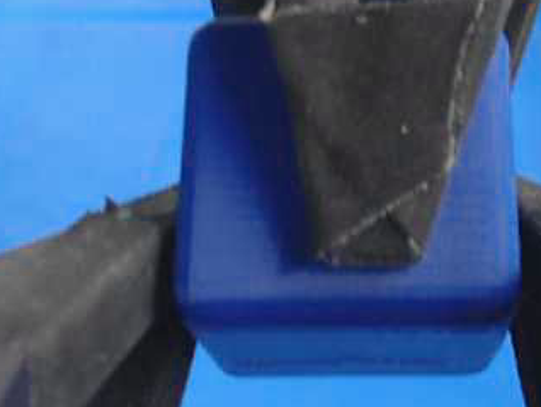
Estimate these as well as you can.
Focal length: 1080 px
Q: how far away is pixel <533, 329> from the camera in this shot
A: roughly 139 mm
Q: What's the depth to pixel <222, 276>?
A: roughly 129 mm
Q: between pixel <526, 130> and pixel <220, 295> which is further from camera
A: pixel <526, 130>
Q: Checking: how far is pixel <540, 378> from pixel <60, 19>?
A: roughly 515 mm
Q: For this image, is pixel <540, 378> less than 280 mm away from the camera?
A: yes
Q: How far does pixel <87, 281> lie from the point of view of this shot?
A: roughly 112 mm
Q: Distance from camera to pixel <60, 19>: does it exceed 1000 mm?
A: no
